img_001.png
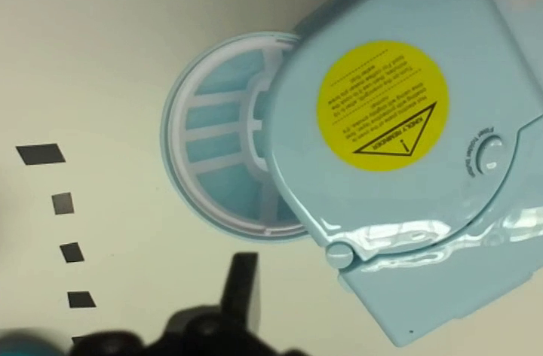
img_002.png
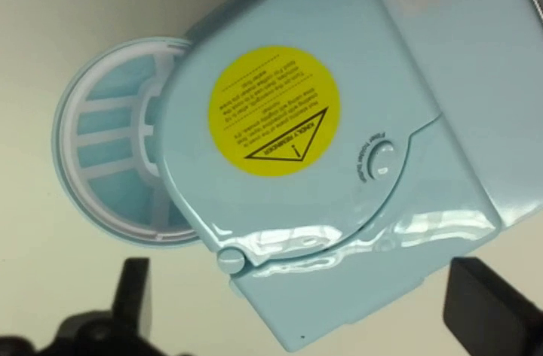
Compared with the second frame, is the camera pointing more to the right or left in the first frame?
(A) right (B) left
B
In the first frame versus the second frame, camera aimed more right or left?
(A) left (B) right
A
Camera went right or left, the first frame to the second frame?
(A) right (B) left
A
